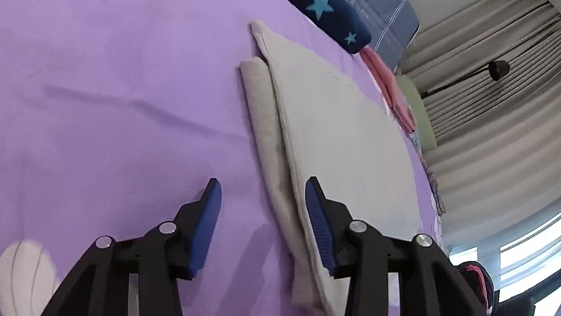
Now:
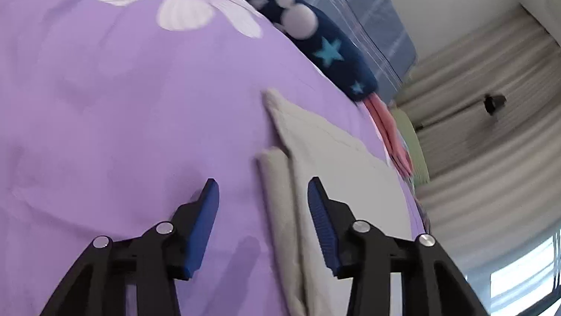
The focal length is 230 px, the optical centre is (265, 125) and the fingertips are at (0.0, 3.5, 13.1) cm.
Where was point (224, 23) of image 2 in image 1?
out of view
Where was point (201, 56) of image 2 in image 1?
out of view
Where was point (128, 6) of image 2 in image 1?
out of view
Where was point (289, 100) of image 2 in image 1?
[275, 31]
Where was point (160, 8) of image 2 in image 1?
out of view
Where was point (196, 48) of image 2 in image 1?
out of view
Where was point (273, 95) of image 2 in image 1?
[258, 24]
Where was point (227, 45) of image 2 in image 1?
out of view
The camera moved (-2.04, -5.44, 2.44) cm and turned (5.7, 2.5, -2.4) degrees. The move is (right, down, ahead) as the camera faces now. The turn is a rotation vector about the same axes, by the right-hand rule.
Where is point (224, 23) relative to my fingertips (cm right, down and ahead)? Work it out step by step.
Match in image 1: out of view, so can't triangulate
Estimated depth ≈ 21.4 cm
Right of the camera ≈ -4.2 cm
Down from the camera ≈ -10.3 cm
Offset = (right, down, depth) - fingertips = (-4.2, -10.3, 21.4) - (0.0, 3.5, 13.1) = (-4.2, -13.8, 8.3) cm
Between the fingers? no
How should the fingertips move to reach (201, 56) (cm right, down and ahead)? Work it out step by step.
Match in image 1: out of view, so can't triangulate
Estimated depth ≈ 17.0 cm
Right of the camera ≈ -5.0 cm
Down from the camera ≈ -5.4 cm
Offset = (right, down, depth) - fingertips = (-5.0, -5.4, 17.0) - (0.0, 3.5, 13.1) = (-5.0, -8.9, 3.9) cm
Between the fingers? no
